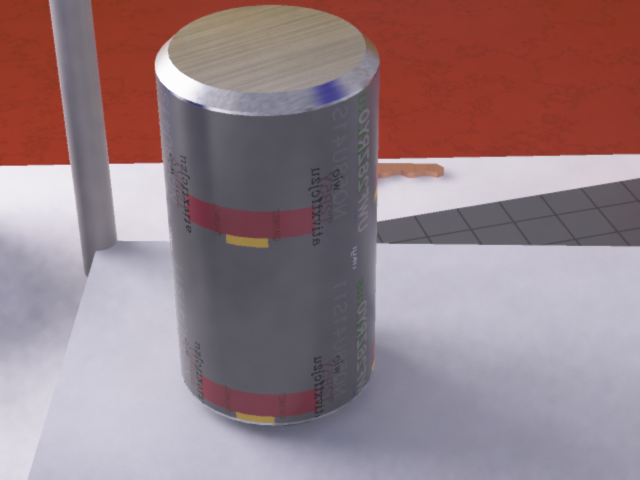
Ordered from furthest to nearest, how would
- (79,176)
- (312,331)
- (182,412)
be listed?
1. (79,176)
2. (182,412)
3. (312,331)

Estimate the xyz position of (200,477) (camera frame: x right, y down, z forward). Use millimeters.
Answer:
(-37, 74, 422)

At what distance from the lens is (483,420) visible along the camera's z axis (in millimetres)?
443

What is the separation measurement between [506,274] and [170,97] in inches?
6.97

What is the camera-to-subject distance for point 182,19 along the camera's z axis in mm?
2360

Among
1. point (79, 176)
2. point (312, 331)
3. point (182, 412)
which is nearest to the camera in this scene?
point (312, 331)

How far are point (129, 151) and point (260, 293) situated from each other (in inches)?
63.26

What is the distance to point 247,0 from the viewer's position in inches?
95.42

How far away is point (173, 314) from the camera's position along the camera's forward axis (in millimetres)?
492

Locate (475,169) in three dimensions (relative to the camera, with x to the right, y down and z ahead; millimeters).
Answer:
(69, -31, 602)

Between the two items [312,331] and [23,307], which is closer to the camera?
[312,331]

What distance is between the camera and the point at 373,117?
398mm

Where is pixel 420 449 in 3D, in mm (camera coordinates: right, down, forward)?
(32, 67, 432)

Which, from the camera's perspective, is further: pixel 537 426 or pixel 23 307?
pixel 23 307

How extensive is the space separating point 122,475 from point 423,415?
9.9 cm

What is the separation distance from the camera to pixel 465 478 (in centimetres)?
42.1

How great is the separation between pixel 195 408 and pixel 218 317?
4.6 cm

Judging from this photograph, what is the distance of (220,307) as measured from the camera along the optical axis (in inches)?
16.31

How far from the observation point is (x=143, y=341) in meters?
0.479

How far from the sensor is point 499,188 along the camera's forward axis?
0.589 metres

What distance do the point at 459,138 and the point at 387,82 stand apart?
206 mm

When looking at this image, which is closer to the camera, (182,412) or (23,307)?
(182,412)

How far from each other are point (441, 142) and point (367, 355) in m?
1.573
